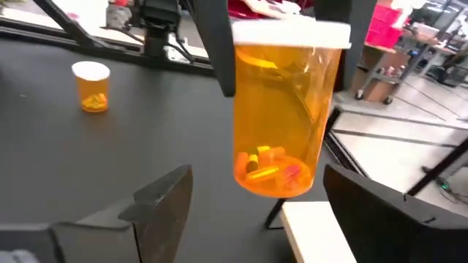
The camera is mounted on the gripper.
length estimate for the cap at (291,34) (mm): 40
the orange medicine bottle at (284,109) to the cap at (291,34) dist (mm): 25
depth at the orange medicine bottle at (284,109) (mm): 85
